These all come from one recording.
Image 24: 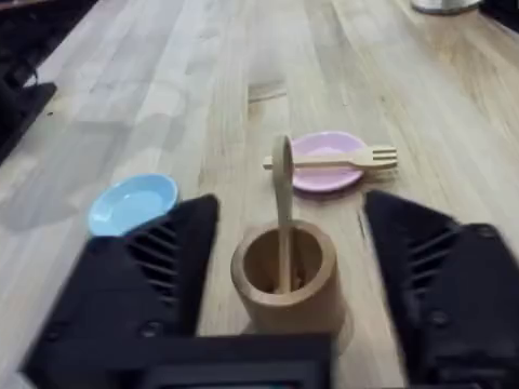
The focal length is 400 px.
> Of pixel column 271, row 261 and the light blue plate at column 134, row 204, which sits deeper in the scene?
light blue plate at column 134, row 204
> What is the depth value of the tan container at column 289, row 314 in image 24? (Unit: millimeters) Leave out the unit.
201
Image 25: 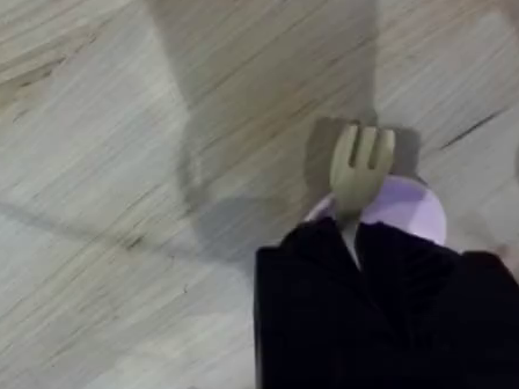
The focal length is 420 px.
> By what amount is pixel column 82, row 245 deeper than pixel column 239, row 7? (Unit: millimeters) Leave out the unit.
37
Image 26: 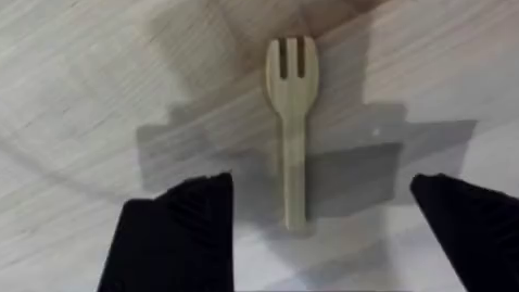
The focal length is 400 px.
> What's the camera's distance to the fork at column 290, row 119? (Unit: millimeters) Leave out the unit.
204
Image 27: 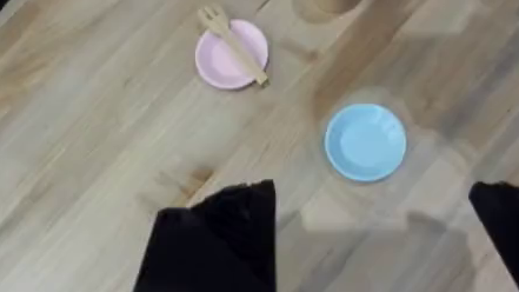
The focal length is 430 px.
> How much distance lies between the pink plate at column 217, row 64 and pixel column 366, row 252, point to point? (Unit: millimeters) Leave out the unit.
251
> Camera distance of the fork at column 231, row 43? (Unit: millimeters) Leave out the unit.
466
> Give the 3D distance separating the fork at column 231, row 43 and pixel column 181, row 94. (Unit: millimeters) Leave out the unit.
77
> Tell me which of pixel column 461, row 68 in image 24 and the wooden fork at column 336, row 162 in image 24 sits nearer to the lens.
wooden fork at column 336, row 162 in image 24
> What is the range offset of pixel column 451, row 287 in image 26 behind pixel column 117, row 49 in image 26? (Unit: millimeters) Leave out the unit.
102
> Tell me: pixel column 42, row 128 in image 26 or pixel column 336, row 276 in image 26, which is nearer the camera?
pixel column 42, row 128 in image 26
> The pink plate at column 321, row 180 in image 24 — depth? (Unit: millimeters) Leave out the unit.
326
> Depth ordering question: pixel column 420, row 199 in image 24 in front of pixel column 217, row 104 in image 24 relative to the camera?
Yes
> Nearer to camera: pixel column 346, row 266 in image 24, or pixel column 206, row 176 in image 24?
pixel column 346, row 266 in image 24
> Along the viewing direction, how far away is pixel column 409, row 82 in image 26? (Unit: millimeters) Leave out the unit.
208
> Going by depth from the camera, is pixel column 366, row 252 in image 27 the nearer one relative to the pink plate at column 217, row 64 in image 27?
Yes
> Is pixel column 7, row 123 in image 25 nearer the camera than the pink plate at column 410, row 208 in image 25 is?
Yes
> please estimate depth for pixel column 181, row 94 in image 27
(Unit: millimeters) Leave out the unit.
471
